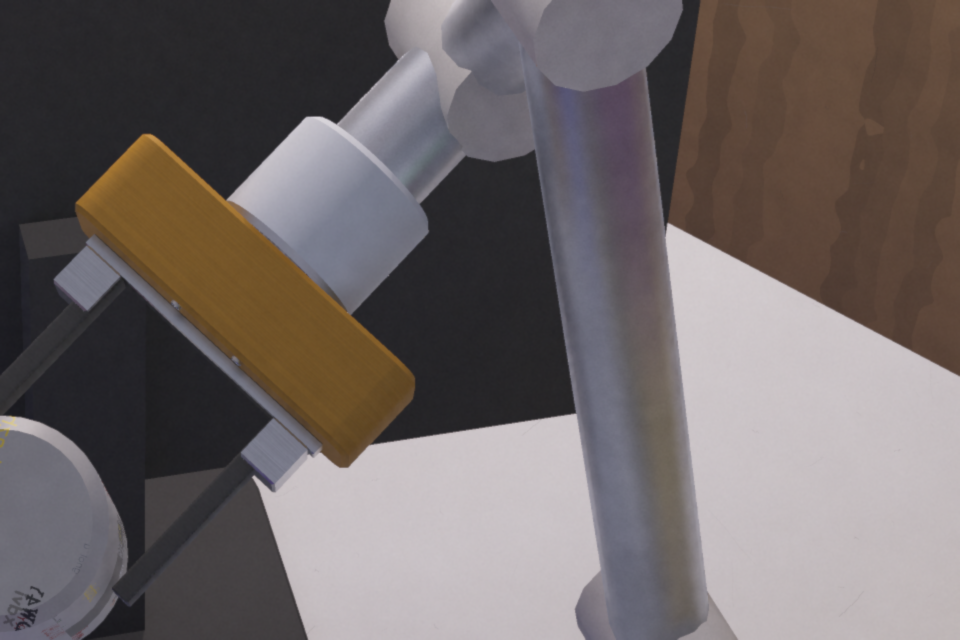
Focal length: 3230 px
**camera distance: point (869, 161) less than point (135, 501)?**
no

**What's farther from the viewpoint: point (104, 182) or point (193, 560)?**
point (193, 560)

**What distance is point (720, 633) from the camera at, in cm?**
154 centimetres

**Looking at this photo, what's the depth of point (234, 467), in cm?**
133 centimetres

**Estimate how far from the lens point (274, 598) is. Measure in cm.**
171 centimetres

